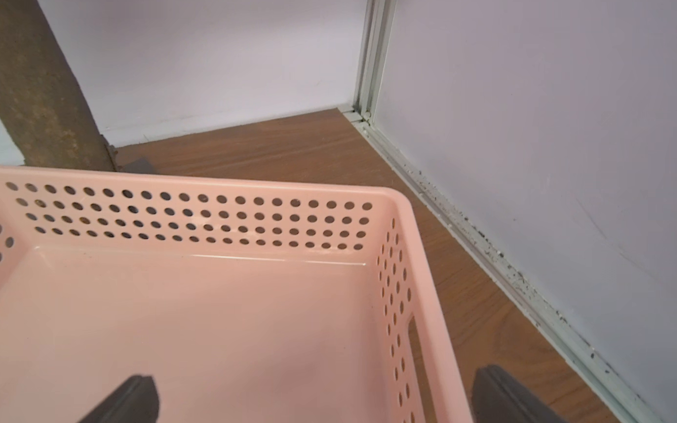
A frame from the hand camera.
The camera depth at the surface at (17, 329) is 21.7 cm.
Measured in 3D, the distance from the surface at (252, 304) to the surface at (462, 18) is 36.8 cm.
The picture puts the surface at (504, 357) at a depth of 27.2 cm.
The surface at (435, 336) is at a depth of 17.4 cm.
Straight-line distance, the surface at (208, 378) to the surface at (435, 336): 15.4 cm.
Out of the surface at (201, 86) and the surface at (208, 378), the one further from the camera is the surface at (201, 86).
The actual distance between the surface at (201, 86) and the surface at (504, 357) is close to 43.8 cm.
The picture puts the surface at (252, 304) at a depth of 26.1 cm.
